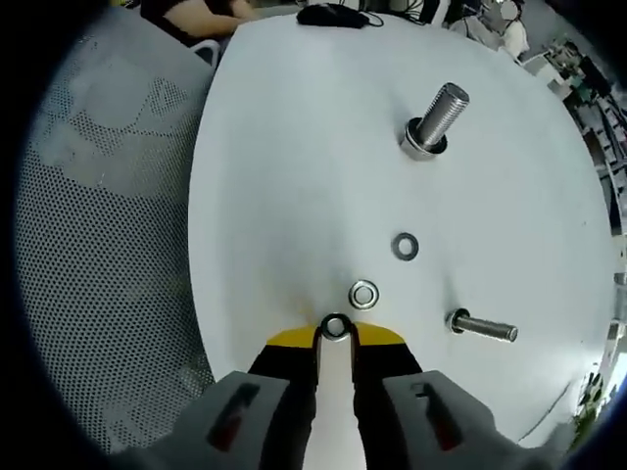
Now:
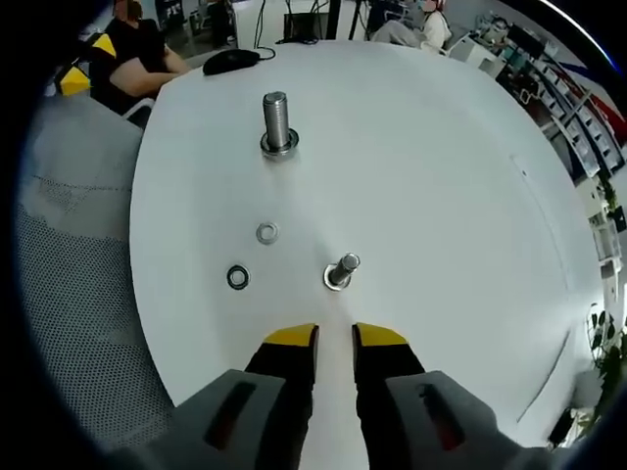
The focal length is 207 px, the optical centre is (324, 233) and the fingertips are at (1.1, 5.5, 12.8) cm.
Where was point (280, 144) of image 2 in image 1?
[427, 141]
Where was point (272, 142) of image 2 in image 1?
[422, 136]
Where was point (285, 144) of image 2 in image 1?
[434, 144]
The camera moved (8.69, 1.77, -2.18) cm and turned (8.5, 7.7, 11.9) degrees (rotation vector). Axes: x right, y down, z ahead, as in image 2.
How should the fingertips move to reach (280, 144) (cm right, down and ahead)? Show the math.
In image 1: (427, 141)
Lens distortion: too large to triangulate
Depth by eye ≈ 17.2 cm
Right of the camera ≈ -3.9 cm
Down from the camera ≈ -8.1 cm
From the fingertips = (right, down, depth) − fingertips = (-3.9, -8.1, 17.2) − (1.1, 5.5, 12.8) = (-5.0, -13.6, 4.4) cm
Between the fingers? no
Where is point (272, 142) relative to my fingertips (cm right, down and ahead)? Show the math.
In image 1: (422, 136)
Lens distortion: too large to triangulate
Depth by eye ≈ 17.0 cm
Right of the camera ≈ -4.6 cm
Down from the camera ≈ -8.2 cm
From the fingertips = (right, down, depth) − fingertips = (-4.6, -8.2, 17.0) − (1.1, 5.5, 12.8) = (-5.7, -13.7, 4.2) cm
Between the fingers? no
